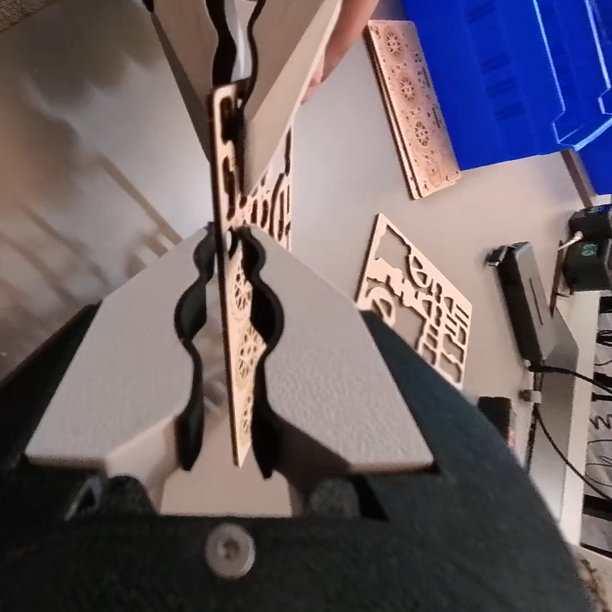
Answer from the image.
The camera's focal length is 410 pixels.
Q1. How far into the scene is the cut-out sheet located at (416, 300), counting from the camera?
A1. 38.4 centimeters

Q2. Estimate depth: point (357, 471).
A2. 6.8 centimeters

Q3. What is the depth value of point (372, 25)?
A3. 35.9 centimeters

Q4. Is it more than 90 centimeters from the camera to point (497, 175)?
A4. no

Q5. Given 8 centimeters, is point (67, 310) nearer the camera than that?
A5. no

